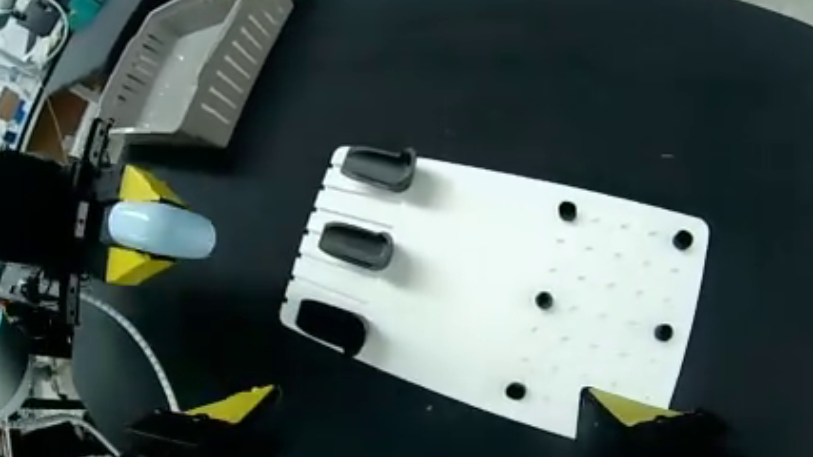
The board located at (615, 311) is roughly 15.9 centimeters across.
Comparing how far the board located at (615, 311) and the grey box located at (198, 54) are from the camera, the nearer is the board.
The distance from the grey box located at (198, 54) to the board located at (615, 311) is 64.8 centimeters.
